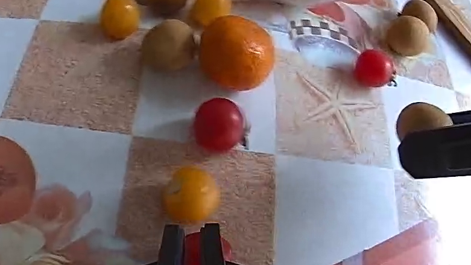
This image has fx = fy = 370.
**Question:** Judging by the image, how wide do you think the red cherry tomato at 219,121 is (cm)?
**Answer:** 2.2 centimetres.

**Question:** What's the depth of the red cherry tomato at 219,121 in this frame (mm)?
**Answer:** 152 millimetres.

